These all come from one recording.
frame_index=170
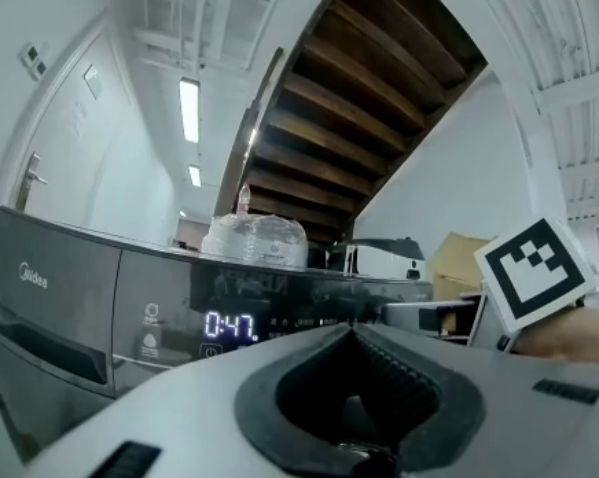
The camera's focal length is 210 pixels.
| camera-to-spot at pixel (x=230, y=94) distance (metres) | 2.0 |
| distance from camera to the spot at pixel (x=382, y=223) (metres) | 1.9 |
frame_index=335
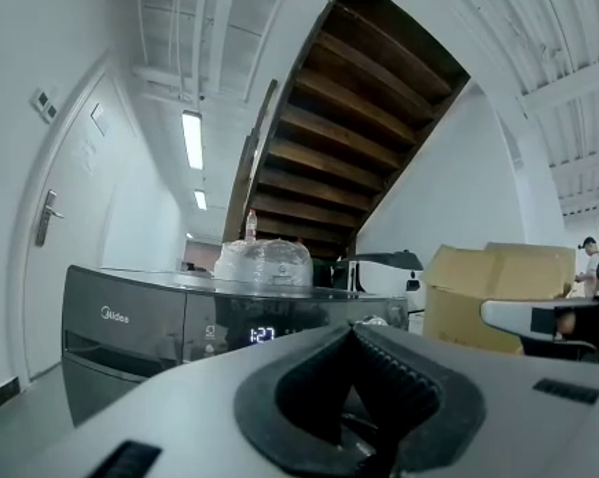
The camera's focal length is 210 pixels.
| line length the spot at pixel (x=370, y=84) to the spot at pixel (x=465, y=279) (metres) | 1.4 |
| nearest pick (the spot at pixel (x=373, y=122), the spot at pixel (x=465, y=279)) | spot at pixel (x=465, y=279) |
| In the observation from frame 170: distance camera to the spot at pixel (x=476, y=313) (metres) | 0.1 |
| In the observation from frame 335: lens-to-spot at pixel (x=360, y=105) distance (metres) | 1.3 |
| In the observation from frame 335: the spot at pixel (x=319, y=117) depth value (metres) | 1.4 |
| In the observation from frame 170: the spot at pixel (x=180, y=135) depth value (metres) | 2.9 |
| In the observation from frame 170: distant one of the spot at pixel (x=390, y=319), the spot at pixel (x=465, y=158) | spot at pixel (x=465, y=158) |
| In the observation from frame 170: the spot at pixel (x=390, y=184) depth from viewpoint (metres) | 1.9 |
